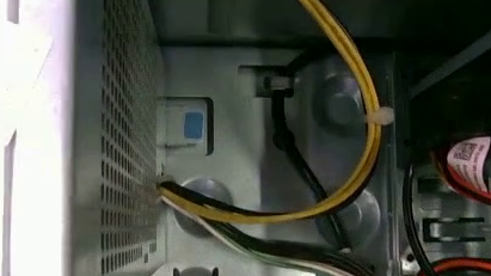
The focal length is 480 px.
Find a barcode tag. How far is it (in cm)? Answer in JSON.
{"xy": [467, 154], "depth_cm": 15.1}
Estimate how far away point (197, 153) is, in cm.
21.6
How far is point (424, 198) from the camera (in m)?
0.215
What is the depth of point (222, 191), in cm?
21.5
